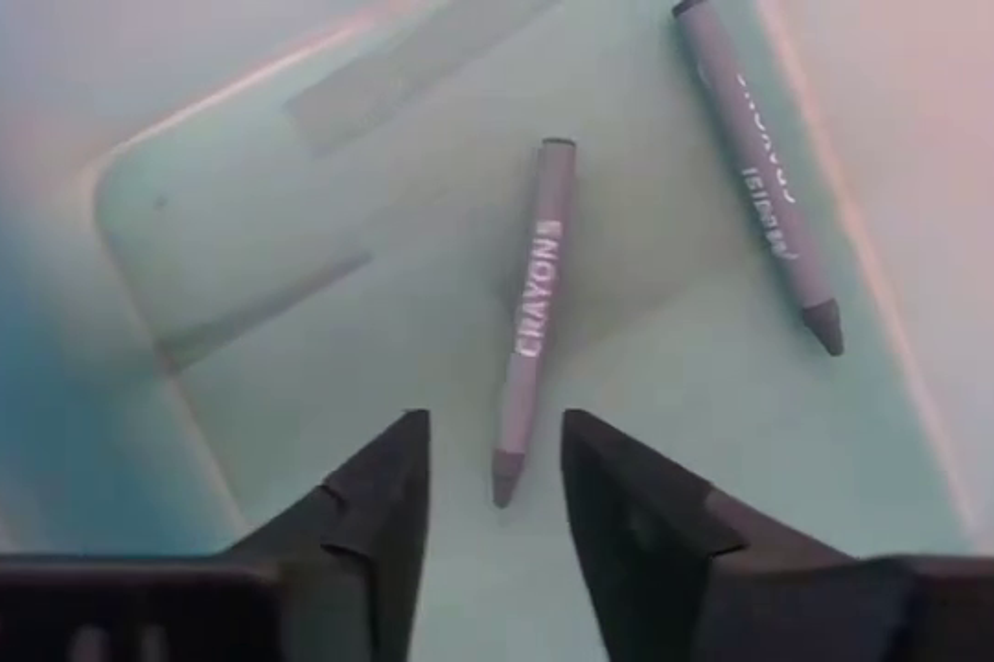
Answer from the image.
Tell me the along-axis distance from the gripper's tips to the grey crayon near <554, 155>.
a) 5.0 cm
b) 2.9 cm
a
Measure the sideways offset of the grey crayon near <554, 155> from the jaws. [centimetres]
1.4 cm to the right
